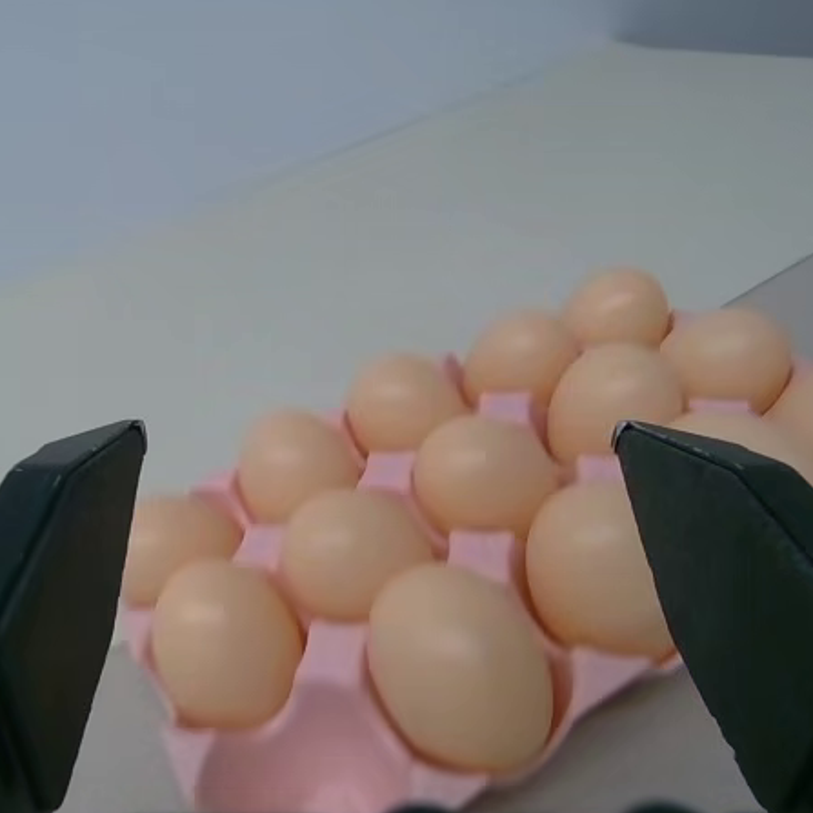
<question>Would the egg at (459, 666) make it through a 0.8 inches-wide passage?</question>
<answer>no</answer>
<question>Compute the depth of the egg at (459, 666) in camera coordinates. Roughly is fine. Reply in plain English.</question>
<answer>Its depth is about 6 inches.</answer>
